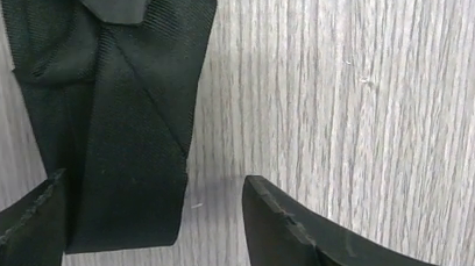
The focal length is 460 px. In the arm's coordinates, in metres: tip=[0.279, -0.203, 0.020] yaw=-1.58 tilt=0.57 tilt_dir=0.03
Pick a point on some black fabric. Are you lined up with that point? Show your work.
Black fabric: at (108, 90)
Where the gripper would land: (160, 182)
Gap right in the picture: about -0.014 m
Gap up in the picture: about 0.034 m
Picture right, in the arm's axes = (cos(yaw), sin(yaw)) = (cos(-1.58), sin(-1.58)) = (-0.009, -1.000)
Picture up, in the arm's axes = (-sin(yaw), cos(yaw)) = (1.000, -0.009)
Move = gap right * picture right + gap up * picture up = -0.014 * (-0.009, -1.000) + 0.034 * (1.000, -0.009) = (0.034, 0.014) m
Target = tip + move = (0.279, -0.203) + (0.034, 0.014) = (0.313, -0.189) m
Length of the move = sqrt(0.034^2 + 0.014^2) = 0.037 m
Lined up (within 0.02 m)? 0.037 >= 0.02, so no
